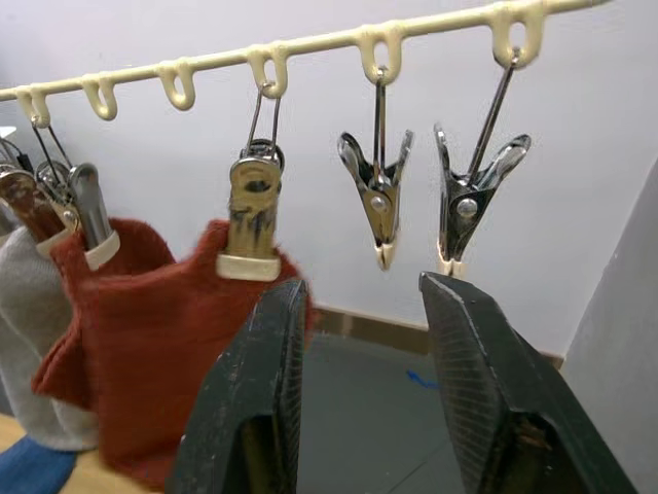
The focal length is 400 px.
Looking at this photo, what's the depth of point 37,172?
Point 37,172 sits about 0.222 m away.

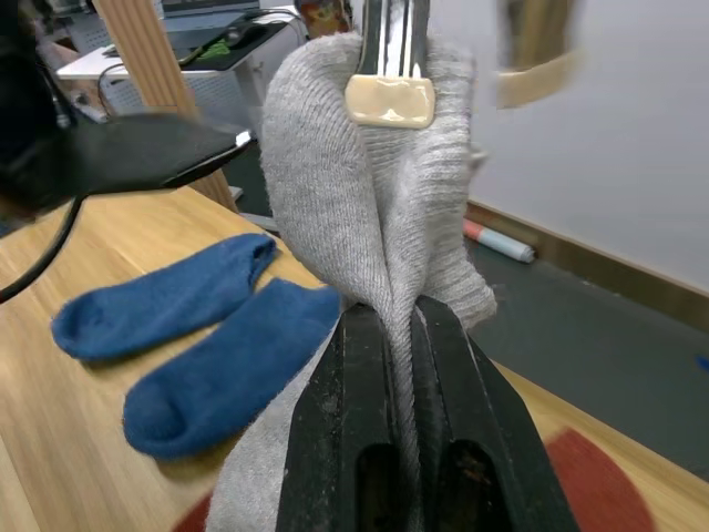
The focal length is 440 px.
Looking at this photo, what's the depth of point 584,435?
Point 584,435 sits about 0.222 m away.

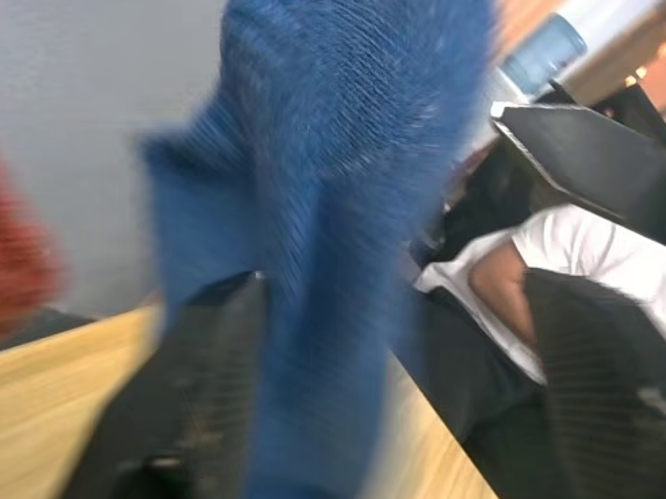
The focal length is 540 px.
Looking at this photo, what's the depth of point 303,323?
Point 303,323 sits about 0.101 m away.

